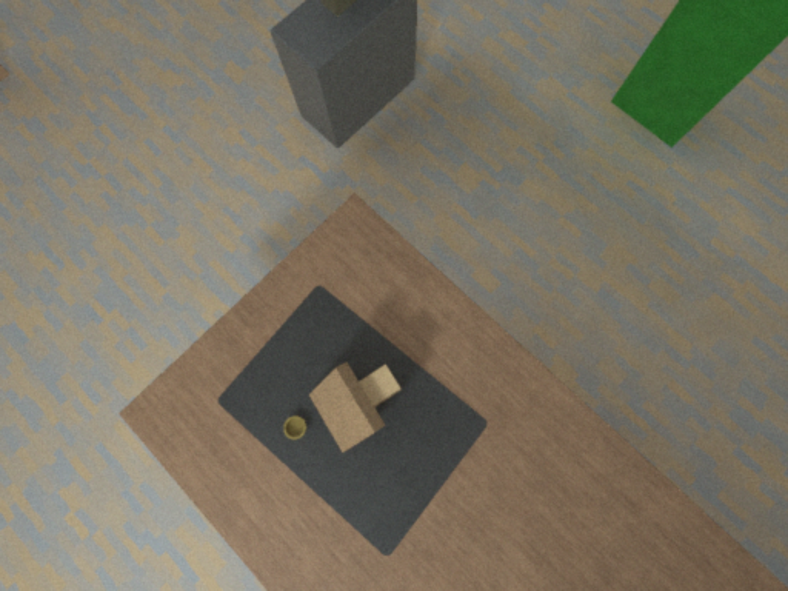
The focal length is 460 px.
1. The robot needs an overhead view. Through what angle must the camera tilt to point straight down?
13 deg.
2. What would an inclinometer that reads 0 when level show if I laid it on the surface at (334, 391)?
55 deg.
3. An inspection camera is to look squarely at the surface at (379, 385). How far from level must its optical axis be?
90 deg.
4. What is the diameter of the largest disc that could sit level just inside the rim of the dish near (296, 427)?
4.4cm.
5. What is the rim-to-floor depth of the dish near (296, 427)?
1.7cm.
